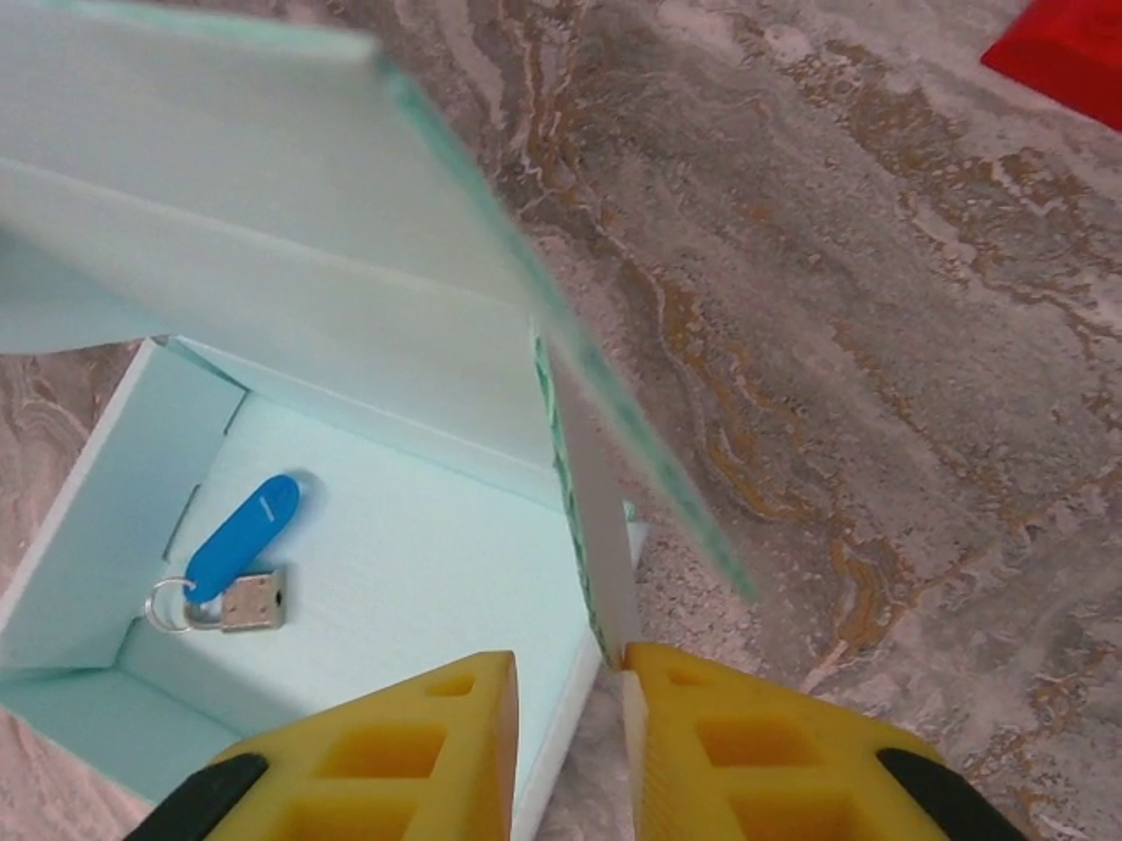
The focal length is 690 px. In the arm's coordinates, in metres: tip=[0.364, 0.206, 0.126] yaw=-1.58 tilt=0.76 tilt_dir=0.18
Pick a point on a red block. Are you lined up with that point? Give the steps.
Red block: at (1061, 48)
Where the gripper would land if it went straight down: (636, 653)
Offset right in the image ~ 0.134 m
Offset up in the image ~ 0.165 m
Image right, in the arm's axes = (cos(yaw), sin(yaw)) = (cos(-1.58), sin(-1.58)) = (-0.009, -1.000)
Image up, in the arm's axes = (-sin(yaw), cos(yaw)) = (1.000, -0.009)
Move = offset right * image right + offset up * image up = 0.134 * (-0.009, -1.000) + 0.165 * (1.000, -0.009) = (0.164, -0.135) m
New position = tip + move = (0.364, 0.206) + (0.164, -0.135) = (0.528, 0.071) m
Distance to move = sqrt(0.164**2 + (-0.135)**2) = 0.212 m
Lined up (within 0.02 m)? 0.212 >= 0.02, so no
